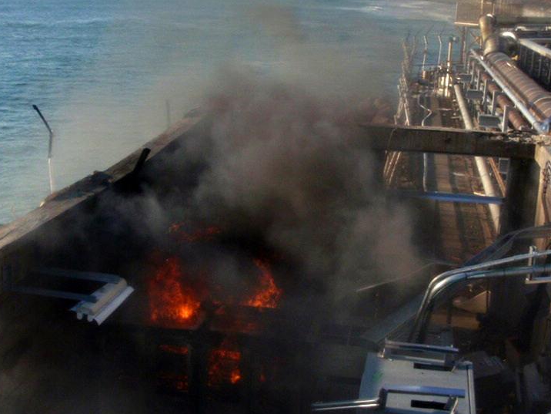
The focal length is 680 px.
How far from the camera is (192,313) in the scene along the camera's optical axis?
8.46m

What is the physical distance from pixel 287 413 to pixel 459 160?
14888 mm

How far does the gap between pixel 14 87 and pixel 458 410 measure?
54037 mm

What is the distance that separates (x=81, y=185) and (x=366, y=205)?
6.30 m

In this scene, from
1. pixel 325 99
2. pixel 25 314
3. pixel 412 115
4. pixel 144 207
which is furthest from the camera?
pixel 412 115

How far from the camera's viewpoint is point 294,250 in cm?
1130

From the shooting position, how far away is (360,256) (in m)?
12.2

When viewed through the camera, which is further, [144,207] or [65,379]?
[144,207]

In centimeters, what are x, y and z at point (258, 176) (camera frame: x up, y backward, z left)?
(50, -1154, 29)

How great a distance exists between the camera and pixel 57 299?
6.93 meters

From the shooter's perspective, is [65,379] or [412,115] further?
[412,115]

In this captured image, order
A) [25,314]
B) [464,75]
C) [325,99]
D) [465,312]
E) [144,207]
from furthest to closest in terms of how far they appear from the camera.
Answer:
[464,75] → [325,99] → [465,312] → [144,207] → [25,314]

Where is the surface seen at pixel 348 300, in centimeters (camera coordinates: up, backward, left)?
(-143, -1026, -113)

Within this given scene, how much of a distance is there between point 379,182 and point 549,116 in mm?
3501

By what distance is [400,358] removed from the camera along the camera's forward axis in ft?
18.2

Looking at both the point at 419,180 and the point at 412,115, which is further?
the point at 412,115

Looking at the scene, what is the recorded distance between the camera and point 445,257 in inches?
495

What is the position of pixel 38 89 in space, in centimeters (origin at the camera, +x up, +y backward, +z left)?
(907, -5341, 1826)

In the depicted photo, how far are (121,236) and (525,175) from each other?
6183 mm

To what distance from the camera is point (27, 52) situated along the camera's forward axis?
7405cm

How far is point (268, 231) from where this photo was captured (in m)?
11.3

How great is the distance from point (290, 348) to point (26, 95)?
48.4 meters

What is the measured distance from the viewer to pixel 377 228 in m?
12.6
